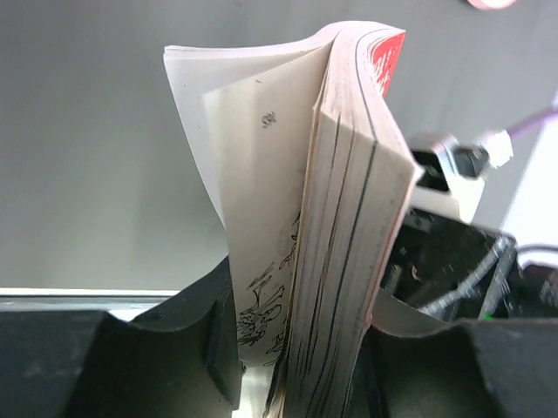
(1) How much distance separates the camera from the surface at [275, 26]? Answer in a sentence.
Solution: In camera coordinates, the surface at [275, 26] has a depth of 11.5 inches.
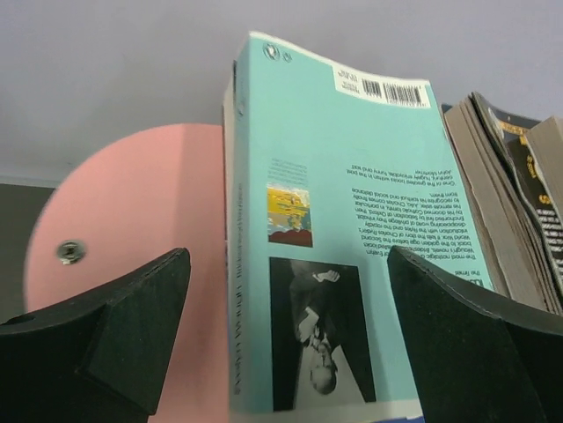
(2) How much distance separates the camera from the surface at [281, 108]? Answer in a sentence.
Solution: In camera coordinates, the surface at [281, 108] has a depth of 7.1 inches.
